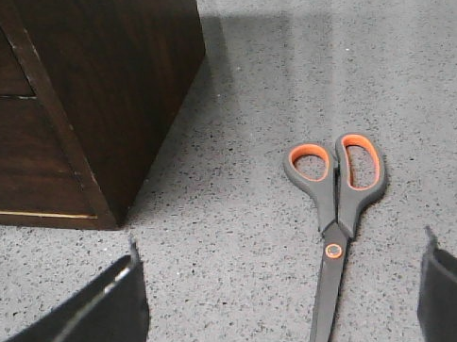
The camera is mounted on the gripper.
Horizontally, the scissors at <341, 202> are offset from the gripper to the right.
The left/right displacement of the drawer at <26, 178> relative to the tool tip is 16 centimetres left.
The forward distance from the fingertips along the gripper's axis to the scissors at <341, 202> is 19 centimetres.
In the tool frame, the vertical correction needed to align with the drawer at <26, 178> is 5 centimetres down.
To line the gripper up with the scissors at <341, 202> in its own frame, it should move 4 centimetres right and 7 centimetres down.
